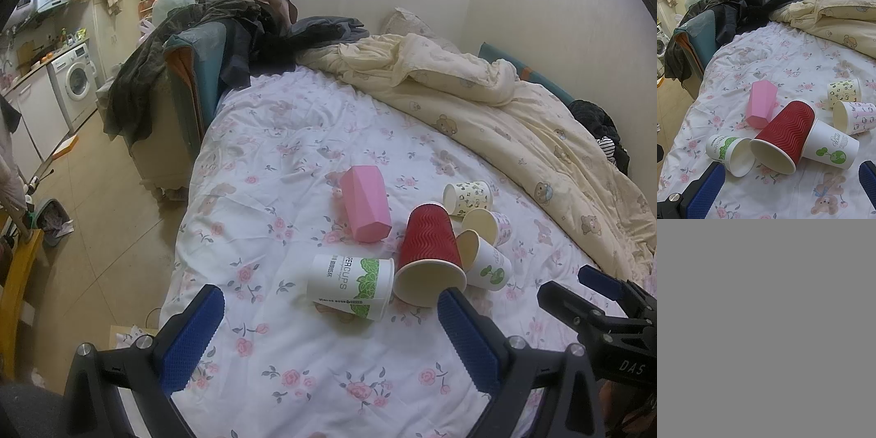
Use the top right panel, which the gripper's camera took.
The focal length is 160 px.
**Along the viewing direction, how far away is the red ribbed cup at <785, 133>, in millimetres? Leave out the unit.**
248

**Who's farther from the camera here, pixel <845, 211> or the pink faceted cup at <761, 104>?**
pink faceted cup at <761, 104>

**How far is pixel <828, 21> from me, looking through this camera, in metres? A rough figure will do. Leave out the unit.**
0.51

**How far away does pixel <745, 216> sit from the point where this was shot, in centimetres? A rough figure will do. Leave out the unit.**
23

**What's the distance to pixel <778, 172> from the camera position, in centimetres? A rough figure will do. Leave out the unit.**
28

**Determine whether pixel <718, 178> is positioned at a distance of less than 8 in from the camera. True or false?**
True.

